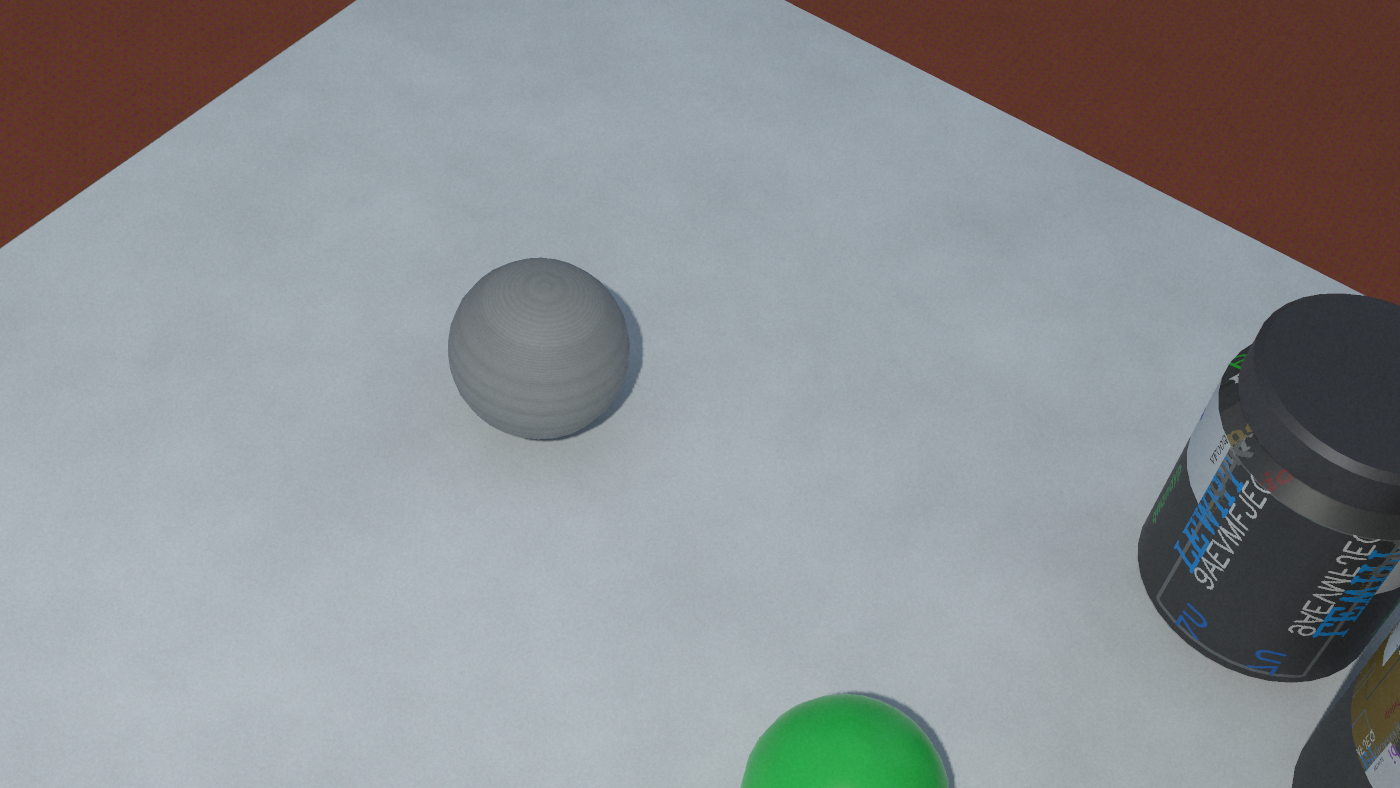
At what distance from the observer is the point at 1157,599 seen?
509mm

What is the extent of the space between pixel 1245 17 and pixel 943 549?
1.40 m

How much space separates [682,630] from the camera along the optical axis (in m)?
0.49

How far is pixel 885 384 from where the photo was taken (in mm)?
561

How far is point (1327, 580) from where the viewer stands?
1.519 ft

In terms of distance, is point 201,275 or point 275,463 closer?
point 275,463

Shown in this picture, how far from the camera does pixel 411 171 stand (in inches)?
23.44

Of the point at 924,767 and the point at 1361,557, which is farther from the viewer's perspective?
the point at 1361,557

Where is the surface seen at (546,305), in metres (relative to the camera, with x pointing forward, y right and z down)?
(0.494, -0.042, -0.024)

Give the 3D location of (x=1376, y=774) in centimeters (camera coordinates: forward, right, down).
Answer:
(43.9, 16.5, 9.3)

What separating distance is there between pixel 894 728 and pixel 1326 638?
0.14 meters

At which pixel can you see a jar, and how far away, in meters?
[1288,497], 0.452 meters

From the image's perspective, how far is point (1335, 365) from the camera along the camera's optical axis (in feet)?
1.50

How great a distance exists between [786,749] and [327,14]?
1.30m

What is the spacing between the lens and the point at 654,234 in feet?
1.94

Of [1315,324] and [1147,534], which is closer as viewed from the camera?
[1315,324]

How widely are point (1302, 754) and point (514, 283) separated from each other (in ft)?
0.82

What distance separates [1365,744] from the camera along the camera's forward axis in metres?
0.44
